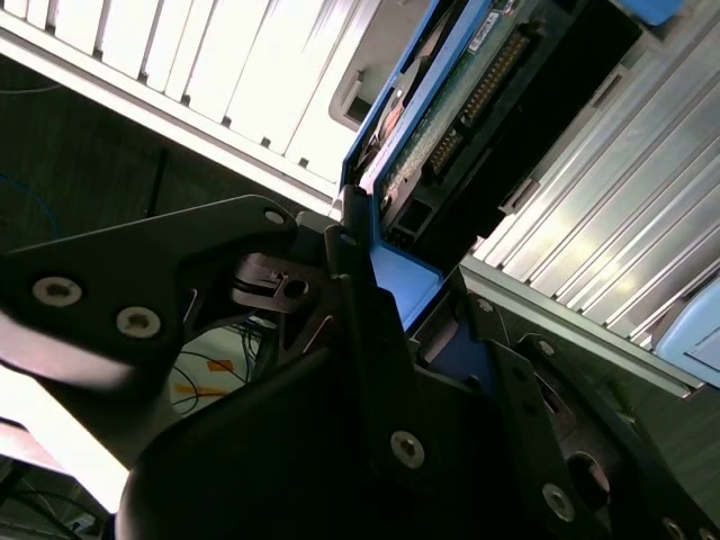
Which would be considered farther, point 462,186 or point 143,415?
point 462,186

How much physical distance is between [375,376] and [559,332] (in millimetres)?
516

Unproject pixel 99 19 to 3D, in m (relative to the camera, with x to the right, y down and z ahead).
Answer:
(-0.218, -0.209, 0.370)

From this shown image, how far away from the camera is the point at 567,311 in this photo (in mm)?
517

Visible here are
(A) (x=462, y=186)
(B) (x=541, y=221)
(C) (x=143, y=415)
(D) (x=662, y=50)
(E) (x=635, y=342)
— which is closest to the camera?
(C) (x=143, y=415)

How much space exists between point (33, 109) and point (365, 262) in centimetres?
148.2

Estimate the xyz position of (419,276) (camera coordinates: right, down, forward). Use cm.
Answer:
(1.8, 0.3, 13.4)

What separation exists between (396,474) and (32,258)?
0.215ft

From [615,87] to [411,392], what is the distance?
382 mm

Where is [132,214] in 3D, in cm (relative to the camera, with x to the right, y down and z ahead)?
(-70.0, -16.5, 136.5)

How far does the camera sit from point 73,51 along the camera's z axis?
0.382 metres

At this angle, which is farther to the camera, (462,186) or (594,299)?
(594,299)

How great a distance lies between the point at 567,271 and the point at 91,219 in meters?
1.397

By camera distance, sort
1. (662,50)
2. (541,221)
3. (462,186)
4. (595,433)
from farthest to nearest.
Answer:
(541,221) > (662,50) > (462,186) > (595,433)

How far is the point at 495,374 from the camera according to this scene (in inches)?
3.80

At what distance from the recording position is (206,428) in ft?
0.206

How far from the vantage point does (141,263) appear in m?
0.079

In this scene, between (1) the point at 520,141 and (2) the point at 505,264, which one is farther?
(2) the point at 505,264

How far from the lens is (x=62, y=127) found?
1233 millimetres

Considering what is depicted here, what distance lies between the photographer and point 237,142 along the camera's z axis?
42.4 centimetres

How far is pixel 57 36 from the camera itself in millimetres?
377

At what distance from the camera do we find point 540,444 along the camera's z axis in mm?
82

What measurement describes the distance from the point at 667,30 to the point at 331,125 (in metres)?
0.272
